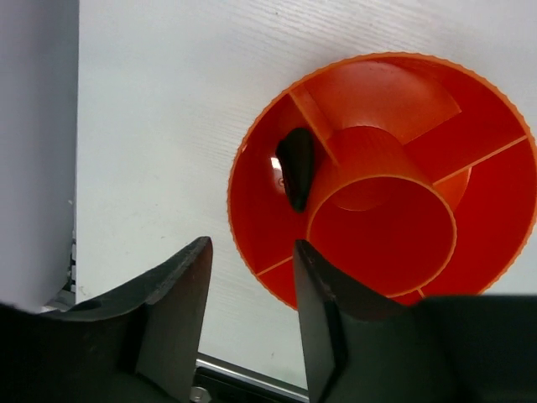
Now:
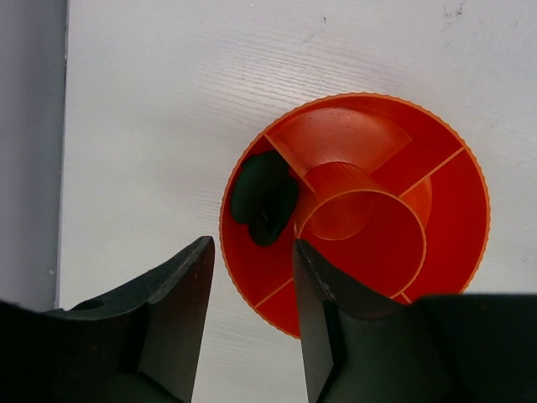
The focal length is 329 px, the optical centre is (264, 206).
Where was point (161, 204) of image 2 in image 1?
[177, 148]
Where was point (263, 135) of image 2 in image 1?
[288, 93]
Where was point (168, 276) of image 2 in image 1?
on the gripper
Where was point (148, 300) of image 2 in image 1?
on the gripper
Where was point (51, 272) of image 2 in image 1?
[70, 202]
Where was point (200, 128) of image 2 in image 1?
[222, 69]
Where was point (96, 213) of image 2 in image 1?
[111, 150]
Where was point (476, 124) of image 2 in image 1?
out of view
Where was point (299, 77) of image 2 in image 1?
[343, 18]
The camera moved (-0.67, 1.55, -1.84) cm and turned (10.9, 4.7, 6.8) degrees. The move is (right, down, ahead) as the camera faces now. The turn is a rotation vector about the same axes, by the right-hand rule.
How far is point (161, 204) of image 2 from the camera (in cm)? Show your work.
Match in image 1: (177, 148)
Lens distortion: small
With the camera's turn undone = (177, 148) rotated by (-10.9, -4.7, -6.8) degrees = (146, 223)
Disparity in y = 223 - 204 = 19 px
Pixels from centre = 223 - 206 = 17 px
Depth = (focal length * move down - pixels from centre * move ahead) / disparity = (329 * 1.55 - 17 * (-1.84)) / 19 = (509.95 - (-31.28)) / 19 = 541.23 / 19 = 28.5 cm
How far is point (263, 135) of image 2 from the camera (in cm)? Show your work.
Match in image 1: (288, 93)
Lens distortion: small
With the camera's turn undone = (288, 93) rotated by (-10.9, -4.7, -6.8) degrees = (251, 159)
Disparity in y = 159 - 135 = 24 px
Pixels from centre = 159 - 206 = -47 px
Depth = (focal length * move down - pixels from centre * move ahead) / disparity = (329 * 1.55 - (-47) * (-1.84)) / 24 = (509.95 - 86.48) / 24 = 423.47 / 24 = 17.6 cm
